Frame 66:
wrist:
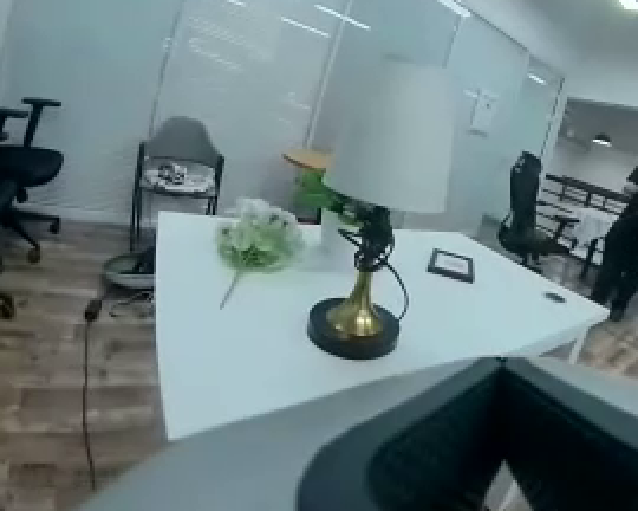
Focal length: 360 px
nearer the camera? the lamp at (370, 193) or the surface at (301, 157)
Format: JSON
{"estimate": "lamp at (370, 193)"}
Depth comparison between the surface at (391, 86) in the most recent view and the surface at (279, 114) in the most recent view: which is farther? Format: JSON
{"estimate": "surface at (279, 114) in the most recent view"}
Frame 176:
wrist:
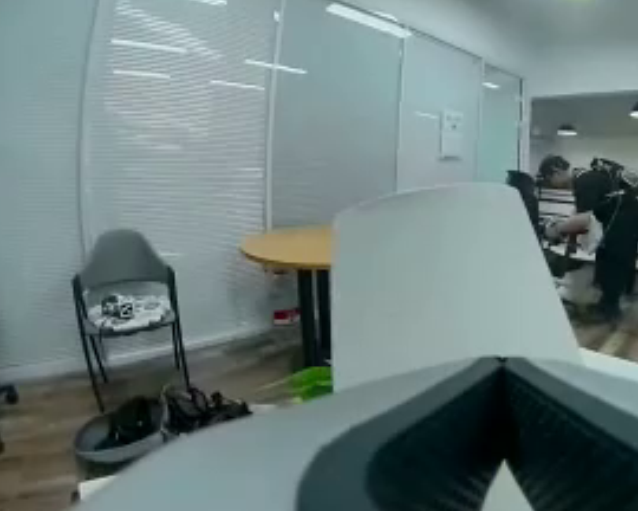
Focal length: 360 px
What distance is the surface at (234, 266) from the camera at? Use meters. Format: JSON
{"estimate_m": 2.43}
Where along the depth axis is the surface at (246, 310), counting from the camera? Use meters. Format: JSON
{"estimate_m": 2.55}
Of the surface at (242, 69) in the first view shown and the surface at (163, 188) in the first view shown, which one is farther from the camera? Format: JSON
{"estimate": "surface at (242, 69) in the first view shown"}
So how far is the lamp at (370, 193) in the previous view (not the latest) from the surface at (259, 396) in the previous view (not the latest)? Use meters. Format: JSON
{"estimate_m": 0.24}
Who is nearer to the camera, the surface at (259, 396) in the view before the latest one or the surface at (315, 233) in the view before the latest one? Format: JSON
{"estimate": "surface at (259, 396) in the view before the latest one"}
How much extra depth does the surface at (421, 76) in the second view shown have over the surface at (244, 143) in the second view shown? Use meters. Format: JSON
{"estimate_m": 0.42}
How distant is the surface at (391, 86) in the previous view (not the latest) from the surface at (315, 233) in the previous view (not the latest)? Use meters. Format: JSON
{"estimate_m": 0.55}
